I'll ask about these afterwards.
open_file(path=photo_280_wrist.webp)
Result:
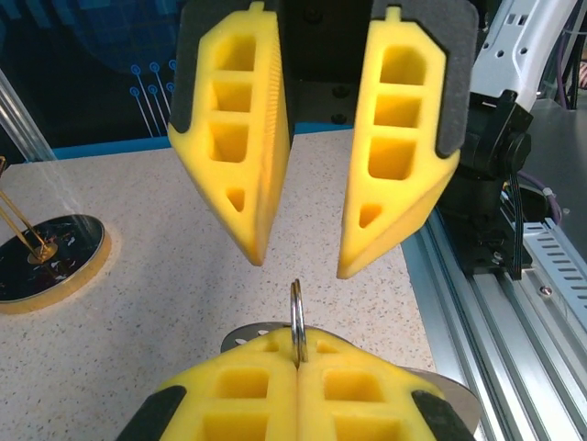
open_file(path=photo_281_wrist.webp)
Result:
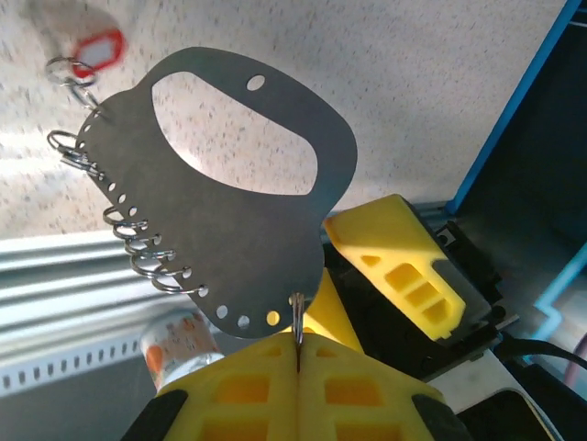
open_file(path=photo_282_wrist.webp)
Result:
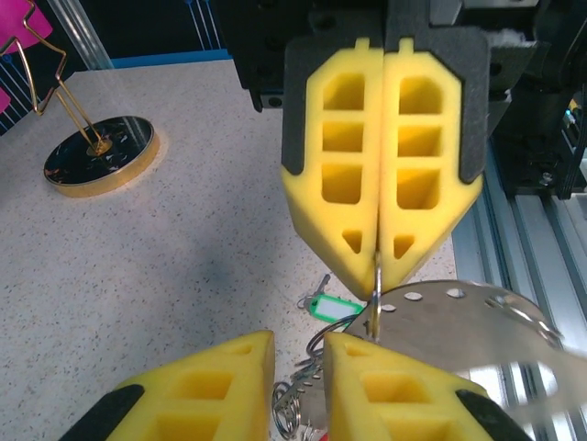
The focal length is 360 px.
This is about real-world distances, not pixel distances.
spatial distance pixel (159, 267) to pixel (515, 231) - 343 mm
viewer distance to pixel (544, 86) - 331 mm
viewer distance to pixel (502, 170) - 364 mm
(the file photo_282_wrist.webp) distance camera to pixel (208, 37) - 721 mm
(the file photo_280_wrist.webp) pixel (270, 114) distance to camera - 93 mm
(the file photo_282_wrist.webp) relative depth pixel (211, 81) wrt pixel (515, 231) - 295 mm
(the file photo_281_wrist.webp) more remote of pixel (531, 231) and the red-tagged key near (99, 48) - pixel (531, 231)
